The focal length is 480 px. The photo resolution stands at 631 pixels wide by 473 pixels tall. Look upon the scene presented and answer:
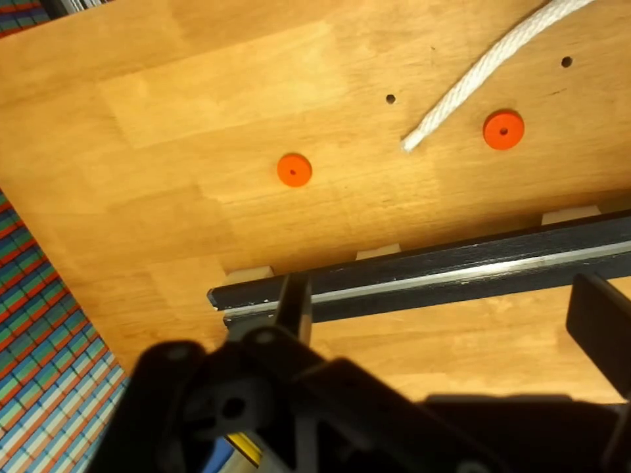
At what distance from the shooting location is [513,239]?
45.4 cm

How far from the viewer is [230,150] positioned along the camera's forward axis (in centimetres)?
54.6

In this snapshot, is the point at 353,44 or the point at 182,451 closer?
the point at 182,451

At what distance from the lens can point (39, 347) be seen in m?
0.97

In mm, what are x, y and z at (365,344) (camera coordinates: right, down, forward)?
(68, 147, 650)

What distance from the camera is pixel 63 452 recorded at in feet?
3.21

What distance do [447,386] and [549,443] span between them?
2.026 ft

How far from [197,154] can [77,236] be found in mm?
234

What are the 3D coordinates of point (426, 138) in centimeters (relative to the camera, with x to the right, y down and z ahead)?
(11.3, -9.9, 48.4)

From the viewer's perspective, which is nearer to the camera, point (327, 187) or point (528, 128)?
point (528, 128)

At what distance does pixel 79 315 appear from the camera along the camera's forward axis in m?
1.06

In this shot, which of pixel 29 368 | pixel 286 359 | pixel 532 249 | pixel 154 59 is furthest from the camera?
pixel 29 368

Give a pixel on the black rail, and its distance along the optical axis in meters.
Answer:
(489, 265), 0.470 meters

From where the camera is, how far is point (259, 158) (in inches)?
21.33

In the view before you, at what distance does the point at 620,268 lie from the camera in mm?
442

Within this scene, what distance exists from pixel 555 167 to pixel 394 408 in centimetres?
45.5

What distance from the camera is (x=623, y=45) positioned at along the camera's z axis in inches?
15.67

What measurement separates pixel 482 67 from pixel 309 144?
0.621 feet
